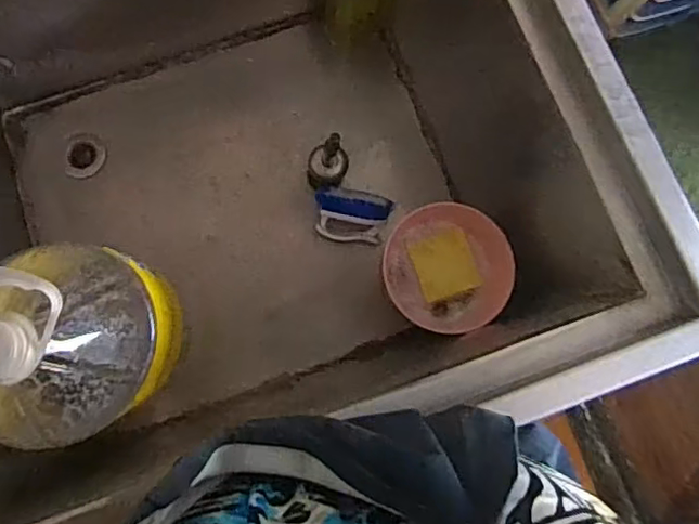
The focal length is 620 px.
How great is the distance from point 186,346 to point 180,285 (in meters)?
0.09

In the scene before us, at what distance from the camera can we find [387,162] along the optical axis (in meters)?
0.97

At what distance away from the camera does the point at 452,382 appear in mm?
535

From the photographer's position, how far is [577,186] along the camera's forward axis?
0.59 meters

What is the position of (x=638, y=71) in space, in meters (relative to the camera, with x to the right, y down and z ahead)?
(0.365, -0.247, 0.794)

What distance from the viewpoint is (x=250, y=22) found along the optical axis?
915 mm

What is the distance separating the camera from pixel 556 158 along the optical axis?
1.987 ft

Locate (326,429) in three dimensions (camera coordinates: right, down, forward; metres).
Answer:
(-0.013, 0.080, 0.325)

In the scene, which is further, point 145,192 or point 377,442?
point 145,192

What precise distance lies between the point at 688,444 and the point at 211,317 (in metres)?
1.12

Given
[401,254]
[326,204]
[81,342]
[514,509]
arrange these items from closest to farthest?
[514,509]
[81,342]
[401,254]
[326,204]

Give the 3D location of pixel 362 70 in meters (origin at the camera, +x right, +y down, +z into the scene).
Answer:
(0.018, -0.303, 0.938)

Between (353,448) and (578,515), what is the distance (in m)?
0.10

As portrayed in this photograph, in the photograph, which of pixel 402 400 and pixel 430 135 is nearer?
pixel 402 400

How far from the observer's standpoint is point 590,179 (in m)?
0.56

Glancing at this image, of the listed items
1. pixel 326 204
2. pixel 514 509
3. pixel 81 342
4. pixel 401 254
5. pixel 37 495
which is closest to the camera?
pixel 514 509

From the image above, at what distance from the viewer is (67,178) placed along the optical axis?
899mm

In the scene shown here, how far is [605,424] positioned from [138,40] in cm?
125.9

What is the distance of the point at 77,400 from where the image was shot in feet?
1.77

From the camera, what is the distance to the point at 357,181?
967 millimetres

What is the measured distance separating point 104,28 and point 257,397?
1.897ft

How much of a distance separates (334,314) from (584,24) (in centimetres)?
53.8

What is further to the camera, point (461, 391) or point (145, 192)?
point (145, 192)
